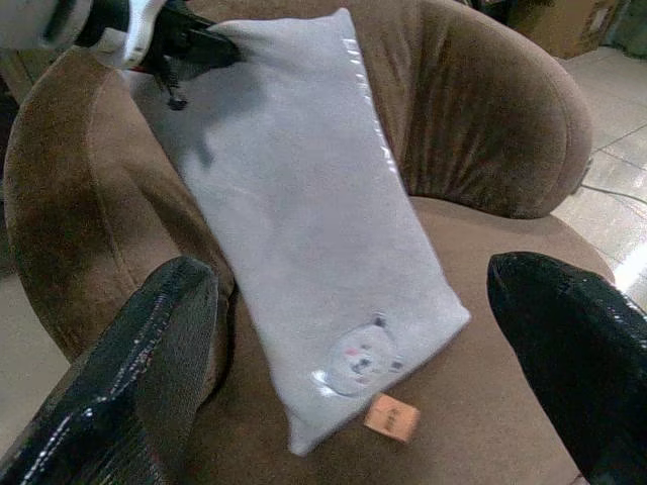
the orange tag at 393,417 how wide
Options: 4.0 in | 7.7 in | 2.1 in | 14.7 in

2.1 in

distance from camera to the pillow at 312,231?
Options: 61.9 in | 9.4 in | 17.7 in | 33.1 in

17.7 in

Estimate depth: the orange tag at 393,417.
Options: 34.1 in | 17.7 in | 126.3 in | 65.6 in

17.7 in

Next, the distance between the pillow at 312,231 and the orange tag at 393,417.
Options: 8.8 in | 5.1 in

8.8 in

